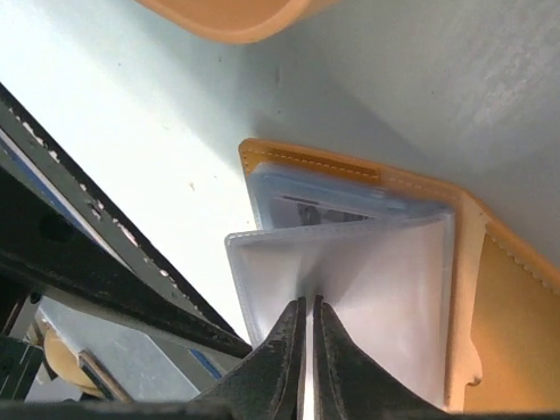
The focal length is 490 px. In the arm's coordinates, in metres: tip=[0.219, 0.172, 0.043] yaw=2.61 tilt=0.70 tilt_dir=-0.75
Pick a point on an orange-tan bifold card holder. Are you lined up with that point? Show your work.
Orange-tan bifold card holder: at (545, 355)
Spot straight below the gripper: (376, 247)
Error right in the picture ≈ 0.063 m
Error up in the picture ≈ -0.003 m
Picture right, in the arm's axes = (cos(yaw), sin(yaw)) = (cos(2.61), sin(2.61)) = (-0.862, 0.507)
Picture up, in the arm's axes = (-sin(yaw), cos(yaw)) = (-0.507, -0.862)
Move = error right * picture right + error up * picture up = 0.063 * (-0.862, 0.507) + (-0.003) * (-0.507, -0.862) = (-0.053, 0.035) m
New position = tip + move = (0.219, 0.172) + (-0.053, 0.035) = (0.166, 0.207) m
Distance to move = sqrt((-0.053)^2 + 0.035^2) = 0.064 m
Lined up (within 0.02 m)? 0.064 >= 0.02, so no
